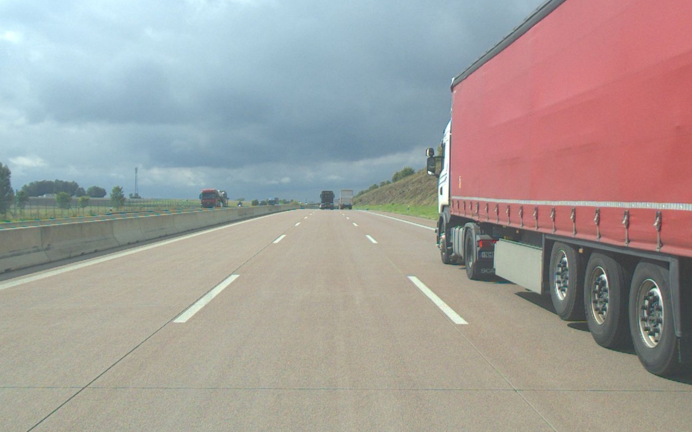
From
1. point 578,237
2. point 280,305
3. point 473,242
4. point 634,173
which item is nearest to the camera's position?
point 634,173

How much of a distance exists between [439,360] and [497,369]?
61cm

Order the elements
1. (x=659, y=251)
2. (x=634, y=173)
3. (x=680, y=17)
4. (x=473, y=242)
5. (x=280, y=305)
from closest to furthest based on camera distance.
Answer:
1. (x=680, y=17)
2. (x=659, y=251)
3. (x=634, y=173)
4. (x=280, y=305)
5. (x=473, y=242)

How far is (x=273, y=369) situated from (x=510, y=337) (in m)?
3.12

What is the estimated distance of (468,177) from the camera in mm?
15668

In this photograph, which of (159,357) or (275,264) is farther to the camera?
(275,264)

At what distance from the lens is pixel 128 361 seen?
738 cm

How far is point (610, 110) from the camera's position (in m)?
8.09

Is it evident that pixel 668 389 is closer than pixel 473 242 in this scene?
Yes

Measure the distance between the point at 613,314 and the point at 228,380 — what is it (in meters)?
4.13

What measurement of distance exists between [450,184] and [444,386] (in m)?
12.0

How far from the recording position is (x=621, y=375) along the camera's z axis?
7.06m

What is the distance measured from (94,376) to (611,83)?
5.66 m

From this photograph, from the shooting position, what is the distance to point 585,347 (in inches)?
326

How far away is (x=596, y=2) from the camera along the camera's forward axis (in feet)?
28.3

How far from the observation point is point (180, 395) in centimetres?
615

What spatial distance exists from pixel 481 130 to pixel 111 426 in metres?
10.4

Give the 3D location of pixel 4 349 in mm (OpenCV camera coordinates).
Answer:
(-3395, 1262, 7872)

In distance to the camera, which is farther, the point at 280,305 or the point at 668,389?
the point at 280,305

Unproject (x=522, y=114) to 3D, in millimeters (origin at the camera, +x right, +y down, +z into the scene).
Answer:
(2576, -1404, 11473)

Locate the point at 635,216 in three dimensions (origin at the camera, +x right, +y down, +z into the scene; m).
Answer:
(2.71, 0.00, 7.40)

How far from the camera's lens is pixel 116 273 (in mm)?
15952

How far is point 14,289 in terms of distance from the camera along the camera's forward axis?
42.7 feet
